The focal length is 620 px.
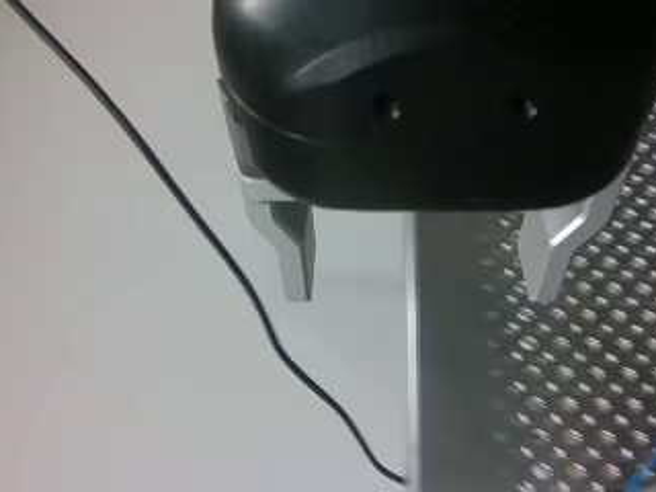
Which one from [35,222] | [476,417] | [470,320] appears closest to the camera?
[476,417]

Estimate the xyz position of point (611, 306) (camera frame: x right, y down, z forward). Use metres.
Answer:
(0.188, 0.040, 0.402)

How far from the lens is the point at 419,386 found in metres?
0.383

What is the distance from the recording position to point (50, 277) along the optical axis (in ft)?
1.473

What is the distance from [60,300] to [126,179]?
10.3cm

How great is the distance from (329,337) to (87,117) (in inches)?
10.74

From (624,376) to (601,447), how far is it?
0.160 ft

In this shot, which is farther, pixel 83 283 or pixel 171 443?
pixel 83 283

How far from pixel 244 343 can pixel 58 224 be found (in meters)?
0.170

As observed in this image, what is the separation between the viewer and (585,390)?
1.238 ft

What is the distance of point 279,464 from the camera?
37.3 cm

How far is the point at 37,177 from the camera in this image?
49.2 centimetres

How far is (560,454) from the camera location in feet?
1.186

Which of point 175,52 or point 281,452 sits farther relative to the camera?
point 175,52

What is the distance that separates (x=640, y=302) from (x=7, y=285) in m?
0.431

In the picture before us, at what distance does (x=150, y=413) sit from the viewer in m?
0.396

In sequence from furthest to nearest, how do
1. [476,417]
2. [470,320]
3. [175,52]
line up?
1. [175,52]
2. [470,320]
3. [476,417]

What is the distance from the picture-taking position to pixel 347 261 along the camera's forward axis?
0.439 metres

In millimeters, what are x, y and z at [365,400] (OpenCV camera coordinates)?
(24, 98, 390)

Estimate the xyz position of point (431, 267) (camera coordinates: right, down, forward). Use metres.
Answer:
(0.071, 0.015, 0.422)

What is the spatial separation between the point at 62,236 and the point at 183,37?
21.0 centimetres

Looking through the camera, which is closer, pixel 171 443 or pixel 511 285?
pixel 171 443

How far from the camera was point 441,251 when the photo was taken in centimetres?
42.8
